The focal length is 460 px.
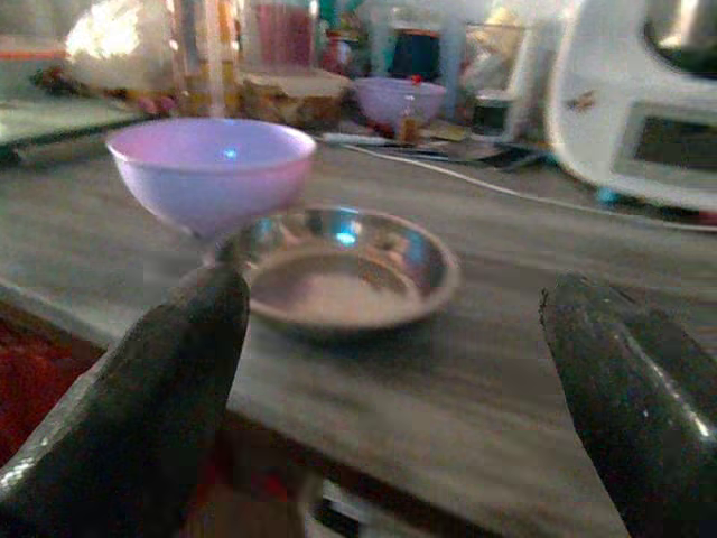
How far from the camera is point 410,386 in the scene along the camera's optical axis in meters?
0.201

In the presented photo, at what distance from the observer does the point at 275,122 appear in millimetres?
574

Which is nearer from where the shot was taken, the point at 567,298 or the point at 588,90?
the point at 567,298

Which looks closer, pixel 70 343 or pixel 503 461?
pixel 503 461

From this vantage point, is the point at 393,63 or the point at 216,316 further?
the point at 393,63

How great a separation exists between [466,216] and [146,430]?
34.9 centimetres

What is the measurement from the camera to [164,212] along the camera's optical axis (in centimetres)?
28.6

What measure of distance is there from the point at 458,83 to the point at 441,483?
577 mm

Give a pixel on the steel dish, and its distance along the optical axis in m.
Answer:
[337,268], 0.279 m

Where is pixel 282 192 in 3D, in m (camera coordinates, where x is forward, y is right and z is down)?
(0.292, -0.047, -0.045)

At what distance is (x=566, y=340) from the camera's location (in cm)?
8.7

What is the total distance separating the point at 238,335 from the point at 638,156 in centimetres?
39.7

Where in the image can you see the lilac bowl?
[214, 168]

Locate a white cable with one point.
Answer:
[515,194]

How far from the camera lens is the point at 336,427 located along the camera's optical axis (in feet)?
0.586

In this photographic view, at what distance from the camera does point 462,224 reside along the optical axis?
1.196 ft

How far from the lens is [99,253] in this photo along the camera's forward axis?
300mm

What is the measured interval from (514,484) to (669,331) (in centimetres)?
11.1

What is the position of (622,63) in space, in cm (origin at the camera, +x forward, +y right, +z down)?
(39.8, 23.5, -17.6)

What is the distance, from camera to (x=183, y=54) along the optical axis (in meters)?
0.535
